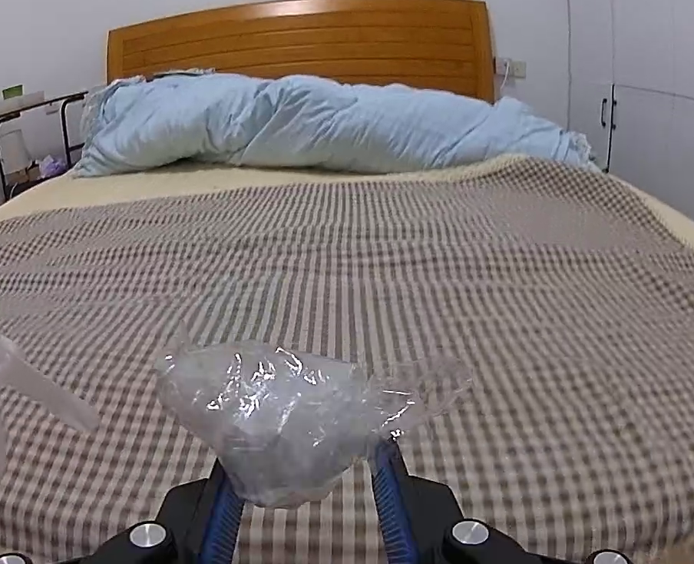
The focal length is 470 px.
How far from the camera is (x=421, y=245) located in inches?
23.33

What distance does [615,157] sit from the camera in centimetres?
172.4

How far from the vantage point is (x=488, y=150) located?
0.984 metres

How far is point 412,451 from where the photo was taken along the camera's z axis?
0.288 meters

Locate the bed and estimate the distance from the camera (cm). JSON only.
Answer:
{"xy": [390, 293], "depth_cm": 50.3}

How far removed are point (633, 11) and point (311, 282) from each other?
1787mm

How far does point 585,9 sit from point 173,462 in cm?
236.9

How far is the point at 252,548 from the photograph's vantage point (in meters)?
0.225

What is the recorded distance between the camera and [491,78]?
1.978 m

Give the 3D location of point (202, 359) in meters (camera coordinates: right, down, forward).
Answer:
(-0.034, 0.018, 0.106)

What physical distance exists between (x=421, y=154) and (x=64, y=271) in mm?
753

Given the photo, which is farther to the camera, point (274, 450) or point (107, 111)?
point (107, 111)

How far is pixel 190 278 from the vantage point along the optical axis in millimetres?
553

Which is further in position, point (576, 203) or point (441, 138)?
point (441, 138)

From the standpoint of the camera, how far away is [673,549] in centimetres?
22.1

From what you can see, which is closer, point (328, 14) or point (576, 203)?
point (576, 203)

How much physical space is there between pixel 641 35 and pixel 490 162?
3.741ft

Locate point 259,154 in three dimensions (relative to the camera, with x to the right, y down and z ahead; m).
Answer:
(-0.216, -0.325, 1.150)

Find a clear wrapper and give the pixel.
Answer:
(275, 422)
